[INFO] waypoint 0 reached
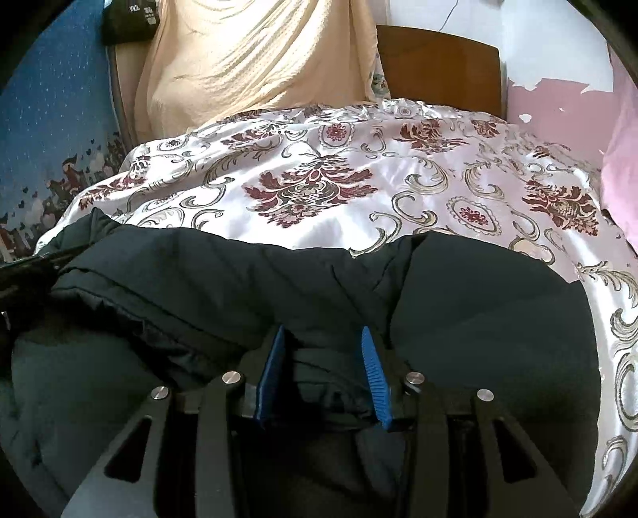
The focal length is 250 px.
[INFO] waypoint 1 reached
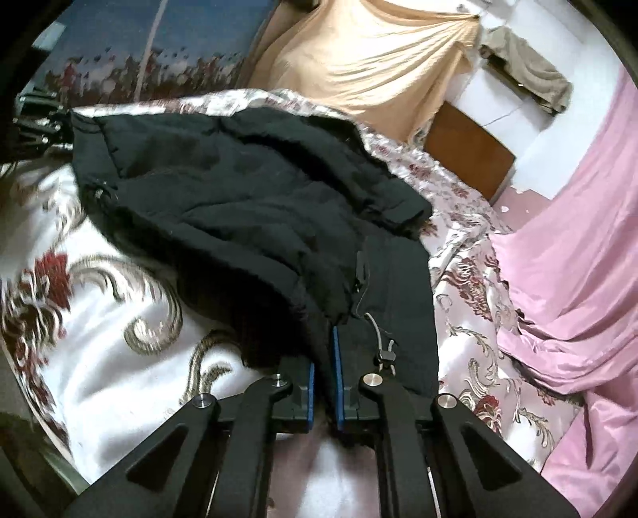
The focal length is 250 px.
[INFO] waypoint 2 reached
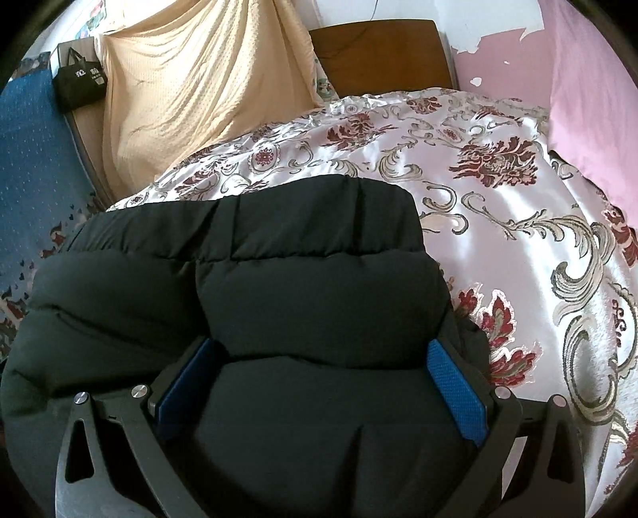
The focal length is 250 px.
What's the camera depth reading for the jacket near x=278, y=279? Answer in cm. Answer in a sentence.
The camera's distance to the jacket near x=278, y=279 comes out to 12.4 cm.
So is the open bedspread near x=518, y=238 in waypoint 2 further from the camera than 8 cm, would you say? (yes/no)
yes
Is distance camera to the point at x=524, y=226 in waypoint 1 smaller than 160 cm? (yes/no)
yes
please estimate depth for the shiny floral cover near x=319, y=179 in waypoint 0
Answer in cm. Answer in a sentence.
The estimated depth of the shiny floral cover near x=319, y=179 in waypoint 0 from the camera is 29.8 cm.
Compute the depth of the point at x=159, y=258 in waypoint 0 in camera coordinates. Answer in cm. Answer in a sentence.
The photo places the point at x=159, y=258 in waypoint 0 at a depth of 12.3 cm.
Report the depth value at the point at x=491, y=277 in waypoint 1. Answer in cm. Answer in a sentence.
Looking through the camera, the point at x=491, y=277 in waypoint 1 is about 54.0 cm away.
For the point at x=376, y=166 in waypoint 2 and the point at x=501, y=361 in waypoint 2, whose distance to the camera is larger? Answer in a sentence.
For the point at x=376, y=166 in waypoint 2 versus the point at x=501, y=361 in waypoint 2, the deeper object is the point at x=376, y=166 in waypoint 2.
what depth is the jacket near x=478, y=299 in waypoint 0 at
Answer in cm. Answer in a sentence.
The jacket near x=478, y=299 in waypoint 0 has a depth from the camera of 11.1 cm.
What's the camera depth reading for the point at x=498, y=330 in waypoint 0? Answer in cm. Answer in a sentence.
Looking through the camera, the point at x=498, y=330 in waypoint 0 is about 10.0 cm away.
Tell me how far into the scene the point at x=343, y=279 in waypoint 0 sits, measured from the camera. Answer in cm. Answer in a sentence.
The distance between the lens and the point at x=343, y=279 in waypoint 0 is 13.5 cm.
